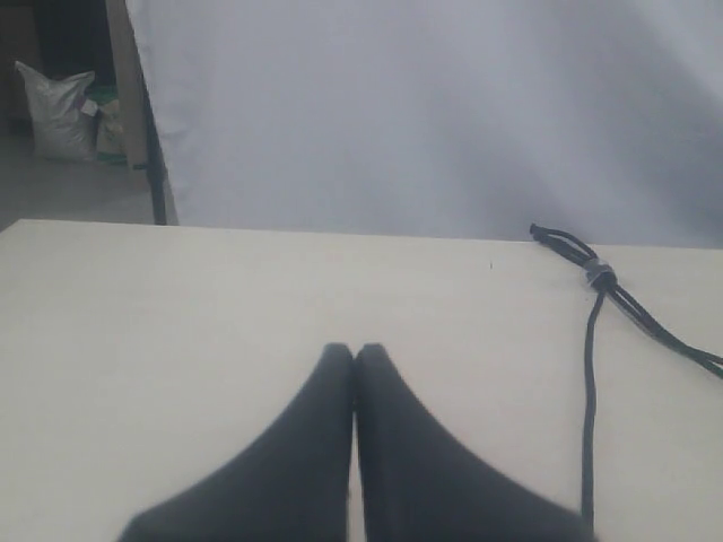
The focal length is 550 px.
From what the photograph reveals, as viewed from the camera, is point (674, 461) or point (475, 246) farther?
point (475, 246)

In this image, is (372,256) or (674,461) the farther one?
(372,256)

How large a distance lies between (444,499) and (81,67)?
249.9cm

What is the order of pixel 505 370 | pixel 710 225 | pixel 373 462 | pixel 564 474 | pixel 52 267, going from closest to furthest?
pixel 373 462
pixel 564 474
pixel 505 370
pixel 52 267
pixel 710 225

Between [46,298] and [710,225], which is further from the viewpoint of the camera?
[710,225]

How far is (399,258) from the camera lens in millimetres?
619

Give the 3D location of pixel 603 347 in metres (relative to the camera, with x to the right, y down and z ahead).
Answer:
(0.214, 0.089, 0.490)

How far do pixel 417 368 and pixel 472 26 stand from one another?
41.2 cm

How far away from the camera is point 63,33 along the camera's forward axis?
84.08 inches

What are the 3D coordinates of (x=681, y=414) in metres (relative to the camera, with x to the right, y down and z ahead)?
(0.239, 0.125, 0.417)

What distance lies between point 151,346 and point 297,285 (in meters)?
0.15

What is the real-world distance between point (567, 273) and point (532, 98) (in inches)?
8.65

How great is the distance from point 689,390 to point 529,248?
0.25 metres

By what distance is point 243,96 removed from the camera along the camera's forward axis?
67.4 cm

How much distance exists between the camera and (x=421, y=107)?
0.68 m

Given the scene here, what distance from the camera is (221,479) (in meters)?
0.07

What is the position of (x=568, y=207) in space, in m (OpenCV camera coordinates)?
(0.275, -0.051, 0.734)

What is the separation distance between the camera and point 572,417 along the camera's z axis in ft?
1.34

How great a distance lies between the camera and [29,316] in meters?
0.48

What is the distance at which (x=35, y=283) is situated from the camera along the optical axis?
526 mm

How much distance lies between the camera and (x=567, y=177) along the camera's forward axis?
719 millimetres

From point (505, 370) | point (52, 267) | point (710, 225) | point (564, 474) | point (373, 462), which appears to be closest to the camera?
point (373, 462)

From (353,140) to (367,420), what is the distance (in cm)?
63.0
